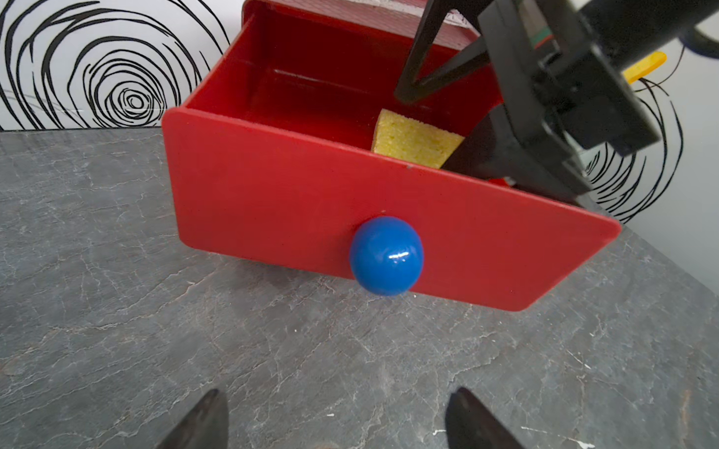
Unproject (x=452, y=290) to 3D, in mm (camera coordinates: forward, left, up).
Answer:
(174, -46, -31)

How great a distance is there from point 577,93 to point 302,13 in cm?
17.6

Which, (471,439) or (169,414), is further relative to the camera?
(169,414)

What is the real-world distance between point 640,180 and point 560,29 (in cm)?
67.1

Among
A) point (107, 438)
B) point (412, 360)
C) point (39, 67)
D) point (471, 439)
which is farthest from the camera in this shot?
point (39, 67)

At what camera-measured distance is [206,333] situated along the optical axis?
10.86 inches

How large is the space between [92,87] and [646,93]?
873mm

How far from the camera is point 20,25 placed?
0.346 m

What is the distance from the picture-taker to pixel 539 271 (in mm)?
164

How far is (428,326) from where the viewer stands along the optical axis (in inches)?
13.70

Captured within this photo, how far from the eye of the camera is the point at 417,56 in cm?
20.7

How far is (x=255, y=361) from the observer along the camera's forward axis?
0.894 ft

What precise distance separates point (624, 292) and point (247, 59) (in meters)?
0.537

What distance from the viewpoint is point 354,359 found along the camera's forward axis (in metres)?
0.300

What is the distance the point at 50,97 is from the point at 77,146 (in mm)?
89

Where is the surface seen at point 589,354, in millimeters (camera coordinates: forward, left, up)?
(384, -248, -131)

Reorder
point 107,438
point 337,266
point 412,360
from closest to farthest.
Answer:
point 337,266 → point 107,438 → point 412,360

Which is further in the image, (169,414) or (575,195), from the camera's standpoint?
(169,414)

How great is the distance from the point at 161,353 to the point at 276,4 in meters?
0.258

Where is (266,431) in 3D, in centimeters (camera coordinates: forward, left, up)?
(24.2, 6.9, -14.2)

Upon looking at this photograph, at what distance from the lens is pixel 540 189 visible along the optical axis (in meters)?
0.149

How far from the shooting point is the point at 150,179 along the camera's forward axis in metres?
0.375

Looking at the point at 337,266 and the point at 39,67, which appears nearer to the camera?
the point at 337,266
